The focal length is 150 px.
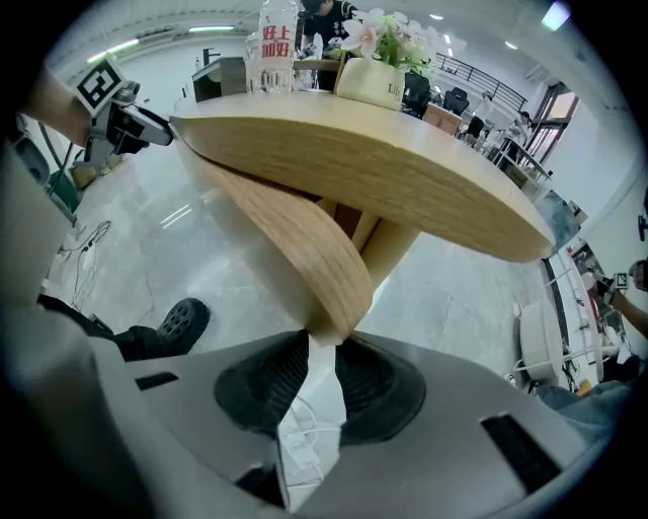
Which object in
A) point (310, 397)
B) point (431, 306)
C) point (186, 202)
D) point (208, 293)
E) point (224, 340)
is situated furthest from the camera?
point (186, 202)

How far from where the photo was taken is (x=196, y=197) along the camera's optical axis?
2.194ft

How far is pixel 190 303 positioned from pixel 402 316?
64.8 centimetres

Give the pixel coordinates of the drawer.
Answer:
(294, 242)

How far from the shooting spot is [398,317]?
458 mm

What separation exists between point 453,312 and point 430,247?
0.316 m

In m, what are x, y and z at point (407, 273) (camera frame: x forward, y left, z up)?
(0.557, -0.333, -0.065)

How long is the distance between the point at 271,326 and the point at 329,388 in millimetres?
233

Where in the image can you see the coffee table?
(406, 162)

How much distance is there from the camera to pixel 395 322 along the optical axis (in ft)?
1.468

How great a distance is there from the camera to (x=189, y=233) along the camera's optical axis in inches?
21.07

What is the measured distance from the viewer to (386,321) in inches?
17.59

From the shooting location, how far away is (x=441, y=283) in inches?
21.58

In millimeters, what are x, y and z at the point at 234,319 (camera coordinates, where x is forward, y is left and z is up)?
(394, 260, -185)

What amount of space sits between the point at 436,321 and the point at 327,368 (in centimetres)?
41.8

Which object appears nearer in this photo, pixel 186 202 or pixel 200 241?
pixel 200 241

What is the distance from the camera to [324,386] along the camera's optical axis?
1.097 feet

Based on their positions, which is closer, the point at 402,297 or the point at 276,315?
the point at 276,315

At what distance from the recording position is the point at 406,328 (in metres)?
0.439
